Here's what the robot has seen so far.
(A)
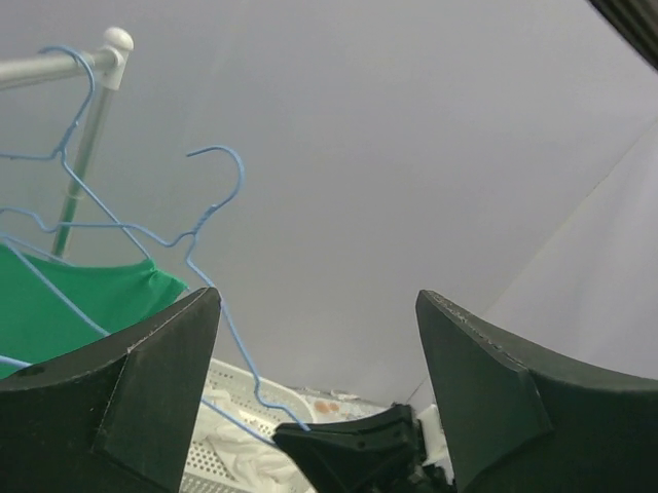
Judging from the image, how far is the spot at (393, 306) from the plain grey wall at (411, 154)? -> 36.9cm.
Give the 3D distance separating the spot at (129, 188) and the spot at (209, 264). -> 19.8cm.
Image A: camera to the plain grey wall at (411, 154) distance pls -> 75.5cm.
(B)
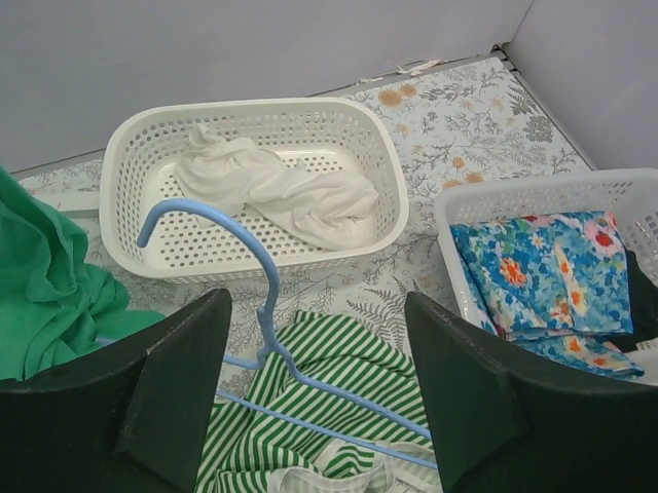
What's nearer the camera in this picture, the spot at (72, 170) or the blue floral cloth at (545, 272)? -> The blue floral cloth at (545, 272).
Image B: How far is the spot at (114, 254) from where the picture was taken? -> 42.4cm.
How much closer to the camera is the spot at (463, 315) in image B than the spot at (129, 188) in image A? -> 24.5cm.
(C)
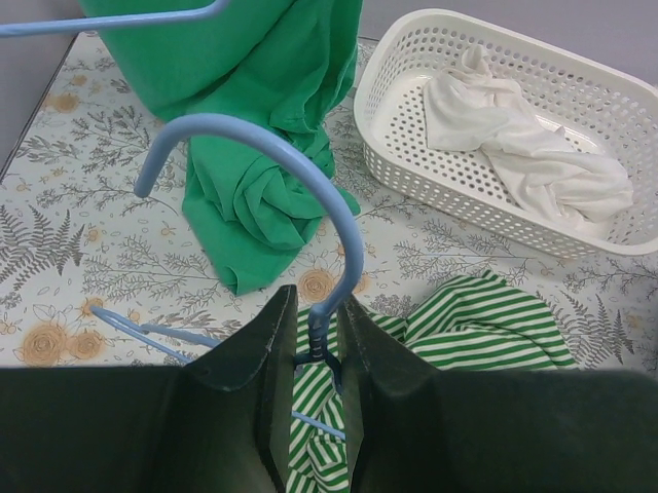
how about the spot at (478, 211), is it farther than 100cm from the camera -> No.
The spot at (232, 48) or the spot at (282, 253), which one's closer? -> The spot at (232, 48).
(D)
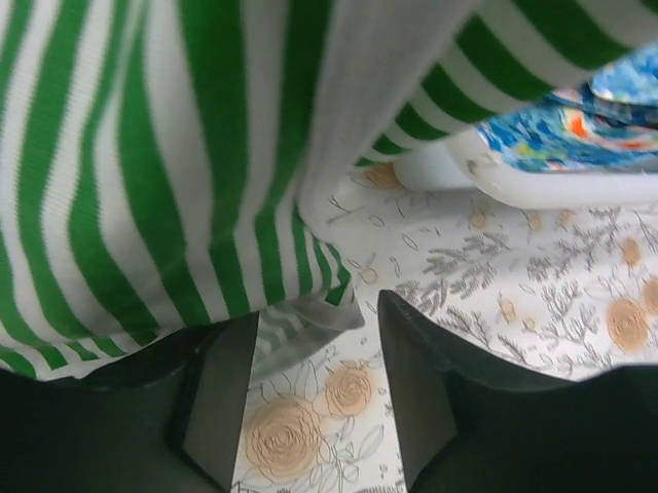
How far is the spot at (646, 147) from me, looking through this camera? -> 21.6cm.
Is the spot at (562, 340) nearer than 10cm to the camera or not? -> No.
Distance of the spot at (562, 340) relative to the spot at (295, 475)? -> 19.6cm.
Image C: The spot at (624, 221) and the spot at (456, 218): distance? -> 19.1cm.
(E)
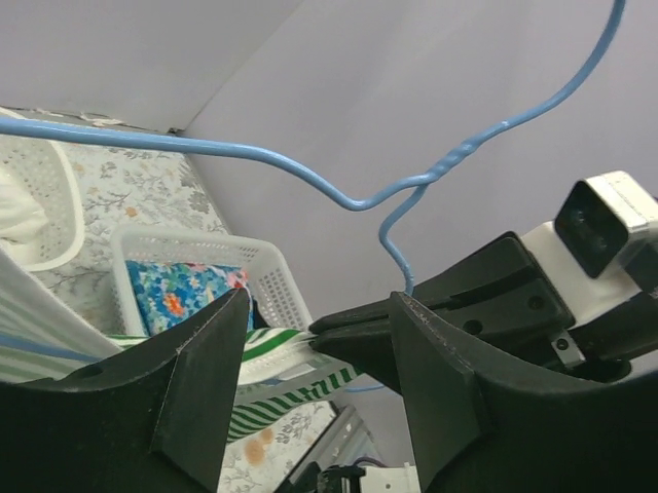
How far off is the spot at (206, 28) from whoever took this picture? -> 72.8cm.
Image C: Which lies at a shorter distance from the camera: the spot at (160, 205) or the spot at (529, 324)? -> The spot at (529, 324).
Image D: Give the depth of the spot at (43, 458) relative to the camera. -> 4.0cm.
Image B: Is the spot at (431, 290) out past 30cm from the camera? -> Yes.
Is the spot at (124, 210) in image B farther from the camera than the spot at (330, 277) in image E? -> No.
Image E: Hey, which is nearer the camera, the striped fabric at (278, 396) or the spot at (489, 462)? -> The spot at (489, 462).
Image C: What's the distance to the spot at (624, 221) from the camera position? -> 46.1cm.
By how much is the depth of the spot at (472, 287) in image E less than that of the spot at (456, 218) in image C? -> 26.5cm.
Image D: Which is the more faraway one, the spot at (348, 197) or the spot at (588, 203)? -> The spot at (348, 197).
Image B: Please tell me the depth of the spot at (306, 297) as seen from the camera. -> 51.7cm.
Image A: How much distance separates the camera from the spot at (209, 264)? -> 77.4cm.
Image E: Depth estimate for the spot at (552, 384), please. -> 6.5cm.
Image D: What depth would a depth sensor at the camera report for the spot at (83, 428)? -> 4.6cm.
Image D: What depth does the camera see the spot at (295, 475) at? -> 20.3cm.
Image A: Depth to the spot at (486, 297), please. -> 101.2cm.
